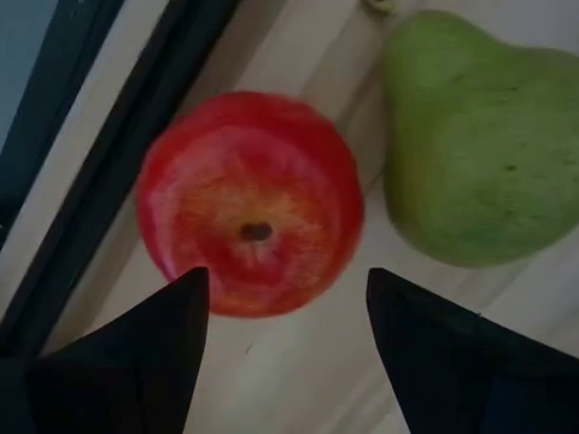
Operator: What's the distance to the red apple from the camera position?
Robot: 4.3 inches
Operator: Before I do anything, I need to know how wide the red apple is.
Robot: 2.7 inches
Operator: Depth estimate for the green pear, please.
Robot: 4.1 inches
